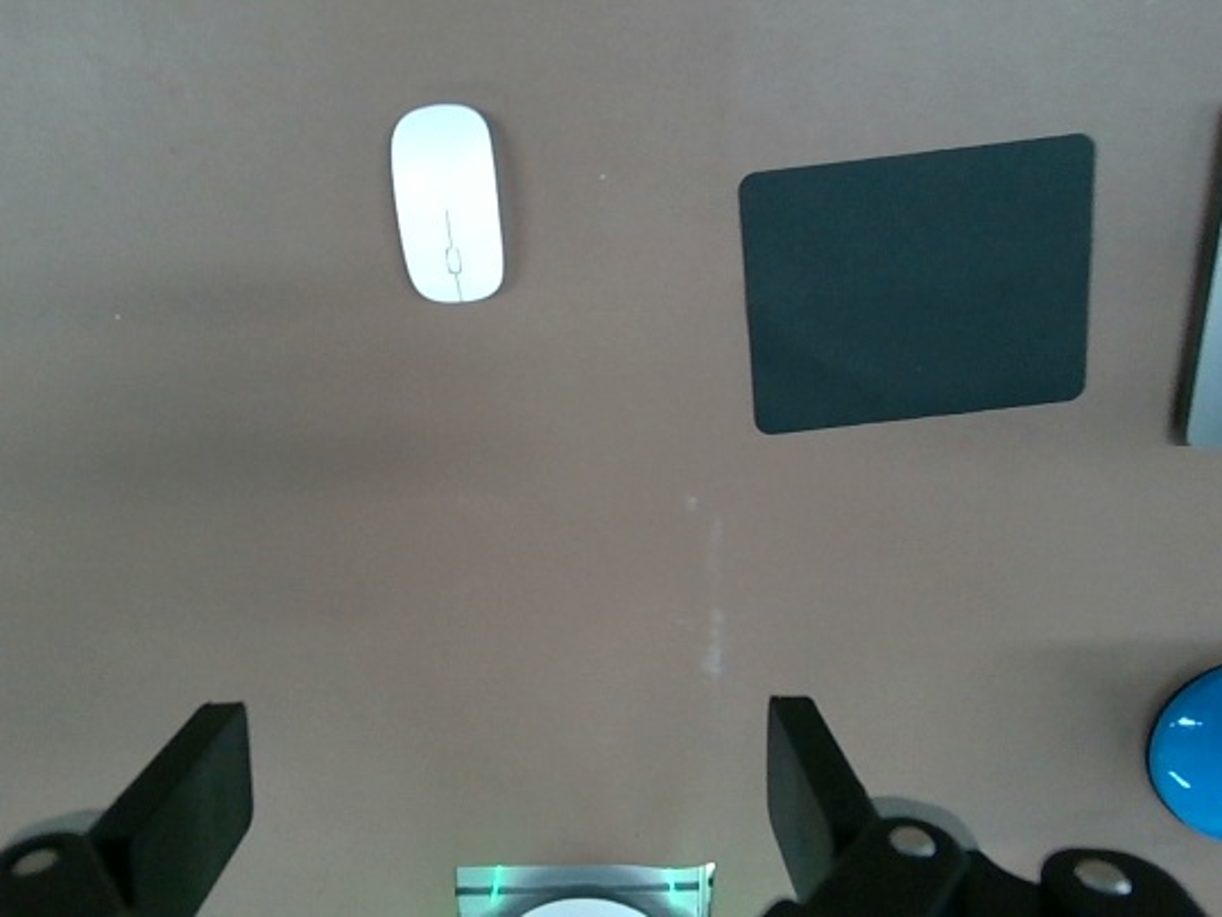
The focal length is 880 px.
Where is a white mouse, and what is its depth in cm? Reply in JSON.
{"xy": [442, 159], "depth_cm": 50.4}
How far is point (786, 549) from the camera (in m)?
0.58
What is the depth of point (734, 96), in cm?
49.7
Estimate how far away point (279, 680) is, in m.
0.62
